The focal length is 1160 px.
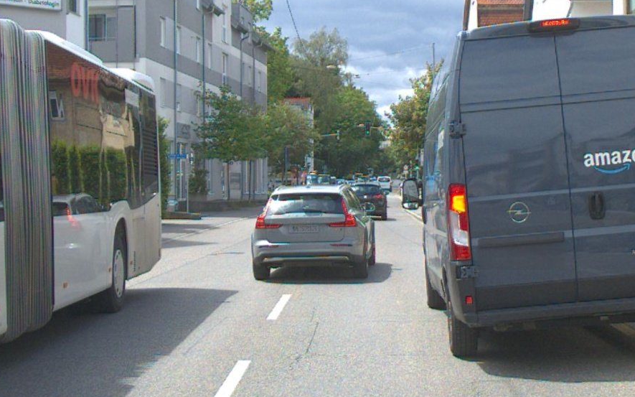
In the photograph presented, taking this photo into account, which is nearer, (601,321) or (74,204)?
(601,321)

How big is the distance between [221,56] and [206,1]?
5.26 metres

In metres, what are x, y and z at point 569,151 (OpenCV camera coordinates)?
(2.06, -0.36, 9.38)

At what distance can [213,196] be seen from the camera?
68.4m

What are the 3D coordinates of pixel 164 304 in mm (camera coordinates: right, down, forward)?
(-1965, 1299, 15006)

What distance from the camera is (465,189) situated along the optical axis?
939 centimetres

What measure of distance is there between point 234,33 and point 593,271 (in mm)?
66881

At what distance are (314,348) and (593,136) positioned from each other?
3.17 meters

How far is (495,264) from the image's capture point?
30.9 feet

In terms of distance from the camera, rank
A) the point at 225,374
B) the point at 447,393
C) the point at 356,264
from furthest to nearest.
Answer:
the point at 356,264
the point at 225,374
the point at 447,393

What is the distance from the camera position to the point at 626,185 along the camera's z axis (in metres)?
9.33

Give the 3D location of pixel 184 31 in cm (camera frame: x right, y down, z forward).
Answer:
(-708, -851, 6202)

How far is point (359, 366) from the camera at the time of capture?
963cm

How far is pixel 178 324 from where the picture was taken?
41.8 feet

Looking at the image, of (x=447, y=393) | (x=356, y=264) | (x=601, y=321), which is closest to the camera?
(x=447, y=393)

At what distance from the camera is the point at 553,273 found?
937cm

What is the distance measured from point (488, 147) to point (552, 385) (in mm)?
1912

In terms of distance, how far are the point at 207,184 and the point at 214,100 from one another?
5615mm

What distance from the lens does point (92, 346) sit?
11242 millimetres

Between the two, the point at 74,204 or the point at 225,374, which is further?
the point at 74,204

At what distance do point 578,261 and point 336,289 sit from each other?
7426 millimetres

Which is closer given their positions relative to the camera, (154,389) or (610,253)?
(154,389)

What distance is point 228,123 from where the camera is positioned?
207 ft
